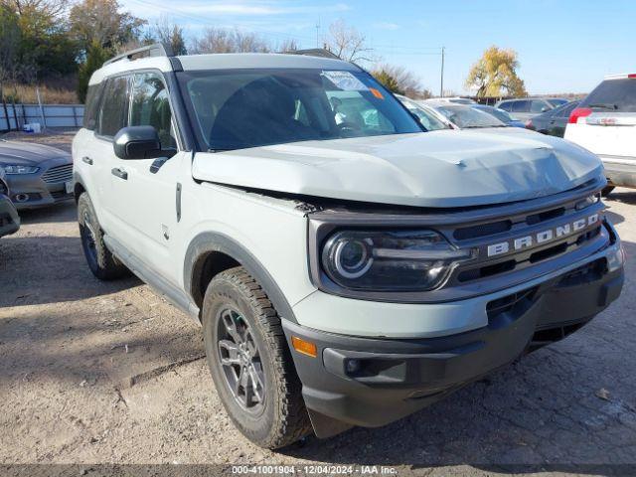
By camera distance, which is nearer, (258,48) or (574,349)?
(574,349)

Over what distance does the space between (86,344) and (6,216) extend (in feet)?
8.33

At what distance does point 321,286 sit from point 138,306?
2.98 m

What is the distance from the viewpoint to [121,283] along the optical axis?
522 centimetres

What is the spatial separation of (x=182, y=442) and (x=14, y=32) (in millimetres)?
37454

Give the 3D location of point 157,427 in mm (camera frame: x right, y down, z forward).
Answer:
(-849, 1001, 2924)

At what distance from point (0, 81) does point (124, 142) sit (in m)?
29.6

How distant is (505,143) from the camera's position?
271cm

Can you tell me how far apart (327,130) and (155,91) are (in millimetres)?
1164

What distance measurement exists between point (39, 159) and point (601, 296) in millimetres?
8092

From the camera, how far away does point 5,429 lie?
2.93 metres

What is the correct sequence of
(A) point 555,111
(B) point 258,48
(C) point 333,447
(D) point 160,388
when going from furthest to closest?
(B) point 258,48 > (A) point 555,111 > (D) point 160,388 > (C) point 333,447

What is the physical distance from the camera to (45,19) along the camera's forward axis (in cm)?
4578

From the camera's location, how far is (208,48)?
39.2 metres

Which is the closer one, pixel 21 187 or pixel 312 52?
pixel 312 52

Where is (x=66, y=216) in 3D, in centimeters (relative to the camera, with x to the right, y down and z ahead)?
(-382, -34, 838)

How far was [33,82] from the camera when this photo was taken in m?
38.1

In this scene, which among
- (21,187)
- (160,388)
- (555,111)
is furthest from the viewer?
(555,111)

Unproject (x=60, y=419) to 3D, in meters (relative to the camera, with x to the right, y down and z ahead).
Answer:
(-1.41, 0.99, 3.02)

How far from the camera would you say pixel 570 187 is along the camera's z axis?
249 centimetres

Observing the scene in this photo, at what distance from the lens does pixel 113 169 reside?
4.02 m

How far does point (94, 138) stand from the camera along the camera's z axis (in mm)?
4762

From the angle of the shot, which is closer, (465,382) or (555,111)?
(465,382)
